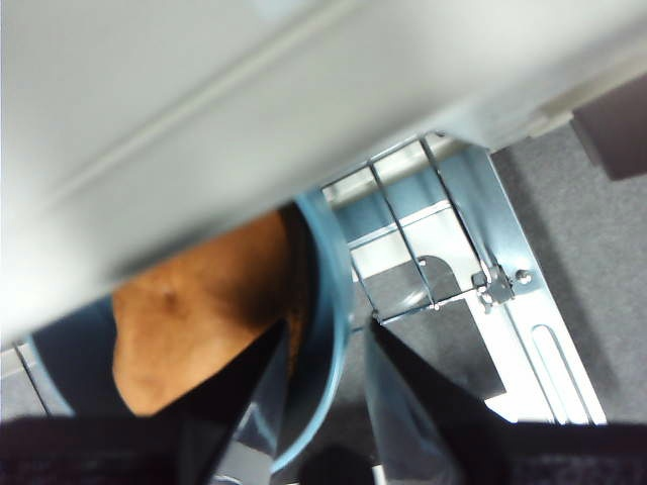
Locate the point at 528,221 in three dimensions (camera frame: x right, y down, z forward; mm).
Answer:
(97, -10, 226)

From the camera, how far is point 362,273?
0.230m

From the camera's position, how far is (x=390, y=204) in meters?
0.210

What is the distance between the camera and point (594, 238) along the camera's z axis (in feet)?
0.710

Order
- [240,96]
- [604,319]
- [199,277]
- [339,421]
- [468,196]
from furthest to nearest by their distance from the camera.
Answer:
[339,421] > [604,319] > [468,196] > [199,277] > [240,96]

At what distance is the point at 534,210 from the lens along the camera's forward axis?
22.4 centimetres

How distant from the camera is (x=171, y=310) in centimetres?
13.0

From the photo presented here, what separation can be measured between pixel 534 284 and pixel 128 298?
166 millimetres

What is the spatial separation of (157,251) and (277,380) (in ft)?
0.204

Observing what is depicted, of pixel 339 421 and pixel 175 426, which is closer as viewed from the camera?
pixel 175 426

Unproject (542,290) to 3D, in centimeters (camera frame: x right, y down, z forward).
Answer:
(9.5, 2.2, 20.6)

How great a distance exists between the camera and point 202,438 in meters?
0.062

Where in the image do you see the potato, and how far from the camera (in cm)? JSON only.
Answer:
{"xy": [202, 308], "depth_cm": 12.8}

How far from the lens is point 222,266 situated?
0.127 meters

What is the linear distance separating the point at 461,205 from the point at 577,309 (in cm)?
8.3

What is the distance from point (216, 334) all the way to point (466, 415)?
0.239 ft

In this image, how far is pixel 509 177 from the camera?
226mm

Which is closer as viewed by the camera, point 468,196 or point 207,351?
point 207,351
